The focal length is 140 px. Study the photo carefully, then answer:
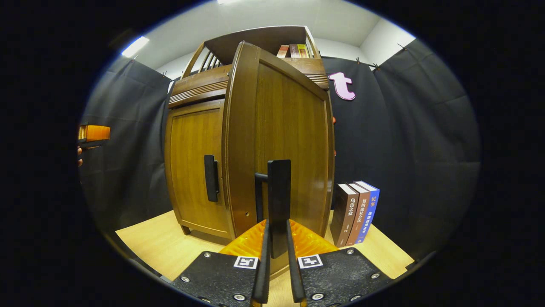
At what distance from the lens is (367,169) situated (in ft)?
2.643

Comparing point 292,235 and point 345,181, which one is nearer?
point 292,235

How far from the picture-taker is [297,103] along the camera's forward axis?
225 mm

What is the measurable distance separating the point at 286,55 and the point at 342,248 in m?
1.032

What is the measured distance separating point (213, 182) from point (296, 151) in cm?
26.6

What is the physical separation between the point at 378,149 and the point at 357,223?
696 millimetres

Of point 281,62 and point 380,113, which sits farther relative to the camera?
point 380,113

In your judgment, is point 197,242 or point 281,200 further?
point 197,242

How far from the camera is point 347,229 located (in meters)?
0.383

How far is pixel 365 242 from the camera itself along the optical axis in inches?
14.48

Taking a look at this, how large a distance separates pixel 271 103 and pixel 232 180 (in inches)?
4.94

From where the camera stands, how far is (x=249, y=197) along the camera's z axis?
14.5cm

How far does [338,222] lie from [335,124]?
709mm

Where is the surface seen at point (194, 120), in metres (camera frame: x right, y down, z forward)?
(-0.259, -0.133, 0.379)

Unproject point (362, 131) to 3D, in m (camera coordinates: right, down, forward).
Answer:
(0.629, -0.207, 0.815)

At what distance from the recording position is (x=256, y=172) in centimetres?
15.6

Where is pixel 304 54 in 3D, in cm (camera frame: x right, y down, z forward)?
(15.1, -57.2, 48.4)

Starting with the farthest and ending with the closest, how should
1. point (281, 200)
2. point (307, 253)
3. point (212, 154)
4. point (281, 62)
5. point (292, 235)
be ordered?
point (212, 154), point (281, 62), point (281, 200), point (292, 235), point (307, 253)

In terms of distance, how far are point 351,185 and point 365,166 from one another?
1.516 ft

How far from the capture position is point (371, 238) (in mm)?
377

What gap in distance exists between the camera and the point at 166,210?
841mm

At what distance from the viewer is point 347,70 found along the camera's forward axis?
32.98 inches

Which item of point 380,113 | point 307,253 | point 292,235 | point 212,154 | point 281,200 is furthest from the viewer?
point 380,113
